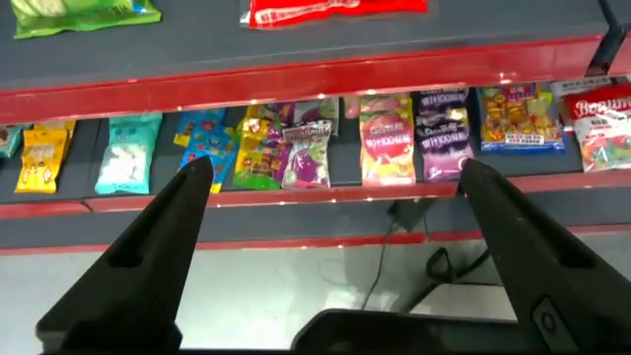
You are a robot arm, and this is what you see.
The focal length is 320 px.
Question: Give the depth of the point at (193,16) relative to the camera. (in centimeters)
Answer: approximately 34.2 cm

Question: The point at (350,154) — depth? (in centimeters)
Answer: approximately 70.2 cm

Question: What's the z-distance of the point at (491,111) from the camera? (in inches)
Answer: approximately 25.8 in

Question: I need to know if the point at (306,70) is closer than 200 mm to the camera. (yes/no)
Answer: no

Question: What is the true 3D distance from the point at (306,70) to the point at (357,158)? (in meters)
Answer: approximately 0.405 m

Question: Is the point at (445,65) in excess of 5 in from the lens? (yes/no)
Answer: yes

